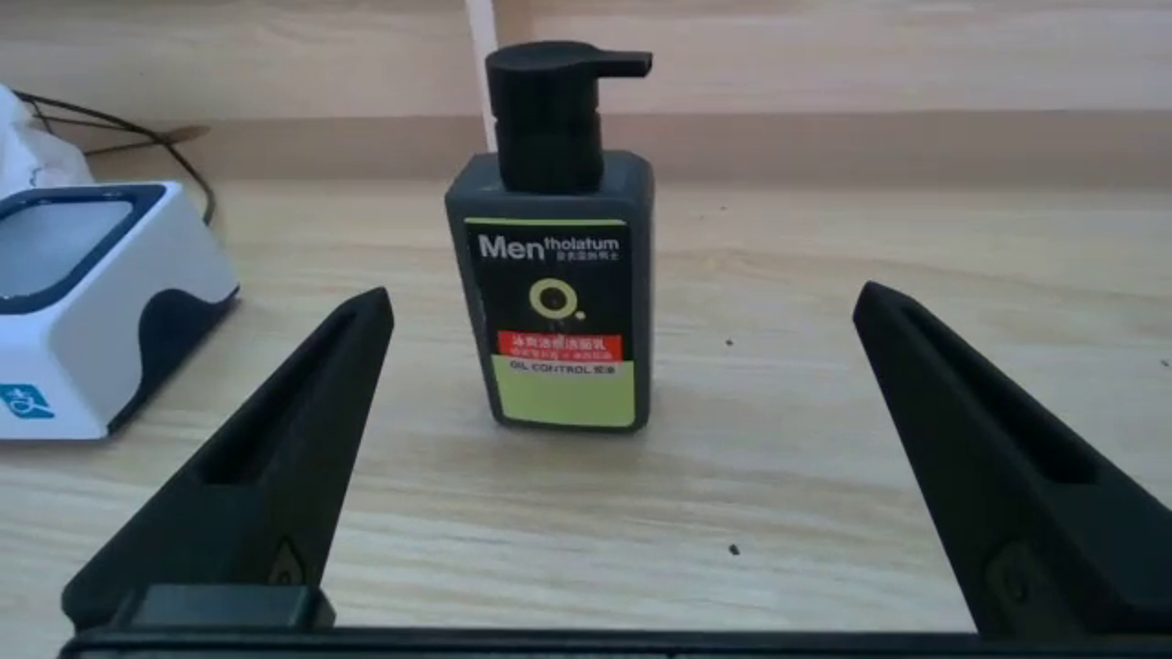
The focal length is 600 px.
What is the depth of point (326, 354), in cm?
9.8
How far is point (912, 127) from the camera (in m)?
0.465
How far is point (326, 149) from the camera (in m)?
0.529
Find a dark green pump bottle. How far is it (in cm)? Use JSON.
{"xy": [548, 275], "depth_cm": 19.9}
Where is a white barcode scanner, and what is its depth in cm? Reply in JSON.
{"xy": [83, 313], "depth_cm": 24.4}
